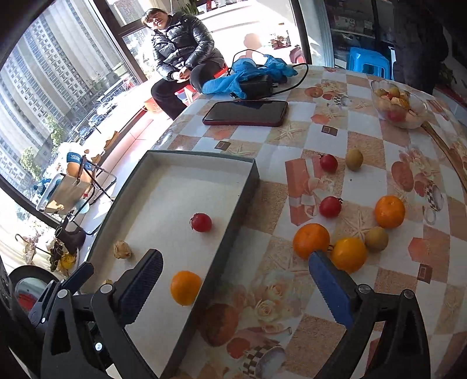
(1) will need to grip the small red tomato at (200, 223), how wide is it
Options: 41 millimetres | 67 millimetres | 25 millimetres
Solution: 25 millimetres
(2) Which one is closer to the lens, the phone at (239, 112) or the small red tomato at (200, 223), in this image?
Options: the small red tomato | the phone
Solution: the small red tomato
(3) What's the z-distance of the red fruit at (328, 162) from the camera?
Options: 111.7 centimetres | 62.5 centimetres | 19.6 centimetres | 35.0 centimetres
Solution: 19.6 centimetres
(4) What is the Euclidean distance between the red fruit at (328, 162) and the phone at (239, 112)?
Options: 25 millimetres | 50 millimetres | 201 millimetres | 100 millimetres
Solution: 201 millimetres
